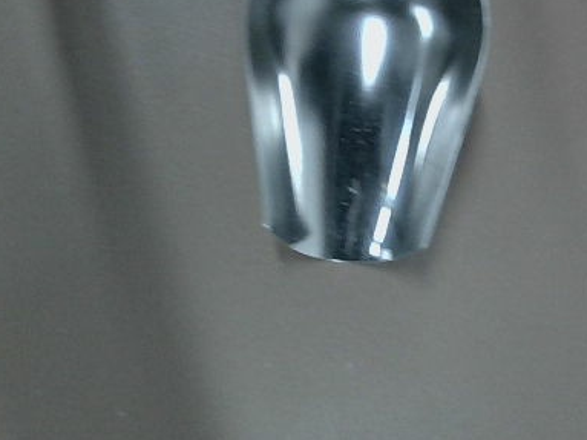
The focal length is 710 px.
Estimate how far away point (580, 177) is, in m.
0.325
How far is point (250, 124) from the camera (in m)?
0.316
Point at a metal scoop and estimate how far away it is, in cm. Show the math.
Location: (368, 2)
Opposite edges: (250, 39), (485, 39)
Size in pixels = 485 - 250 = 235 px
Real size ≈ 9.4 cm
Distance = focal length * real size / size in pixels = 710 * 9.4 / 235 = 28.4 cm
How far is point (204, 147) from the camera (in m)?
0.314
